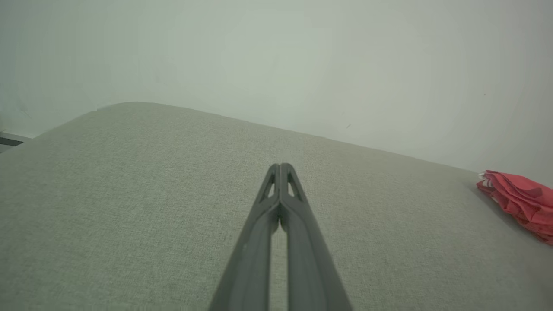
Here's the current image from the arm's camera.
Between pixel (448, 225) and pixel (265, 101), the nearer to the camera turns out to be pixel (448, 225).
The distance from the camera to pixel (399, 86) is 0.630 meters.
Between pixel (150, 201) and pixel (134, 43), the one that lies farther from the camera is pixel (134, 43).
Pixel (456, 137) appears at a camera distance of 0.705 meters.
